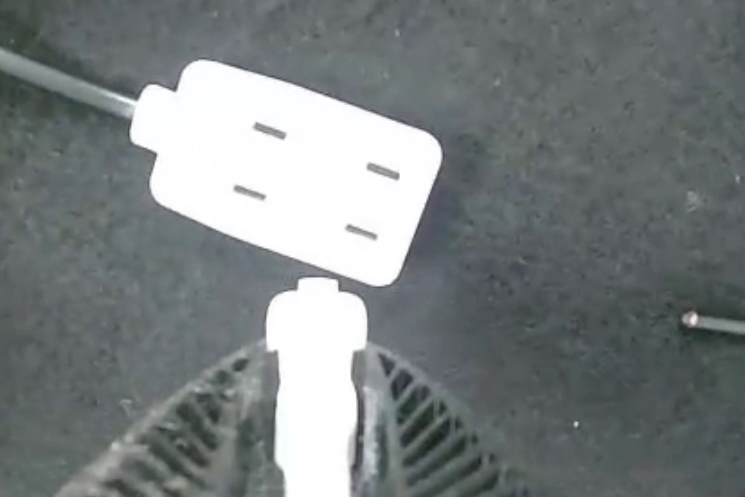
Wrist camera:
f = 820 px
**Let me know whether the white outlet socket exceeds 7 cm in width.**
No.

**longest dimension the white outlet socket
Use cm. No need to be exact.**
6 cm.

**How far does the white two-prong plug @ (317, 393) sit from the white outlet socket @ (294, 171)? Use cm. No need to be exact.**
5 cm.

**How far does the white two-prong plug lie from the point of view of this shot? Use cm. No need to be exact.**
12 cm.

